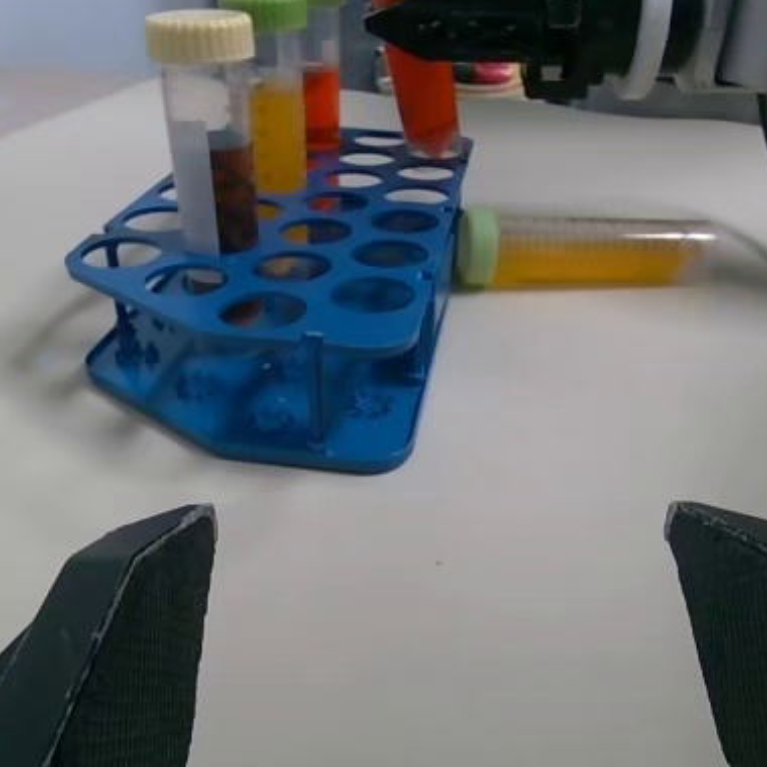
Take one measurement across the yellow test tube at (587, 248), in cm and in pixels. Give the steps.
Physical size ≈ 3.2 cm
Edges: (587, 218), (587, 285)
Size in the image = 285 − 218 = 67 px
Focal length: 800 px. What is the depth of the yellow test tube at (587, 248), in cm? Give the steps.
Depth = focal length × physical size ÷ size in the image = 800 × 3.2 ÷ 67 = 38.2 cm
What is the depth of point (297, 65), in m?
0.332
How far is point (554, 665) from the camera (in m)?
0.199
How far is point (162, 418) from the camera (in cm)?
28.3
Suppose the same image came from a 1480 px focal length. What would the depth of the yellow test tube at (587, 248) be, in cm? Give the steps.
Depth = focal length × physical size ÷ size in the image = 1480 × 3.2 ÷ 67 = 70.7 cm
